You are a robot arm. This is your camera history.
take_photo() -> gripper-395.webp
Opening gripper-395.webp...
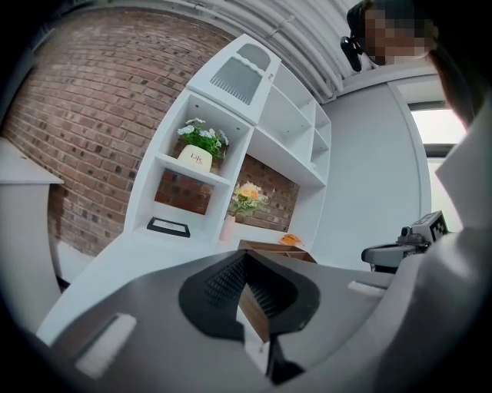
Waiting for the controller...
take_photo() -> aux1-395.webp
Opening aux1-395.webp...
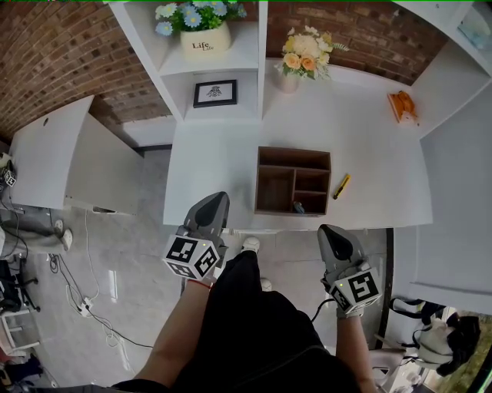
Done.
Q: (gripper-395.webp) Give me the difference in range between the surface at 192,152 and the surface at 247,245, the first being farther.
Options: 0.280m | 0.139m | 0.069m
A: 0.139m
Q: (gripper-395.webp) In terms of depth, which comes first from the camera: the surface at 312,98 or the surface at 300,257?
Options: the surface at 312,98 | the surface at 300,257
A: the surface at 300,257
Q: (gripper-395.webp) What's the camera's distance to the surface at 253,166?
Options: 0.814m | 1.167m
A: 0.814m
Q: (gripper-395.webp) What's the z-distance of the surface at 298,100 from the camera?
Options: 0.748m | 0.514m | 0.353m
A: 0.748m
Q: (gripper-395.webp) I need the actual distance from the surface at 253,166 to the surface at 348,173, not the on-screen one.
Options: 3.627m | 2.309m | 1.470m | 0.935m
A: 0.935m
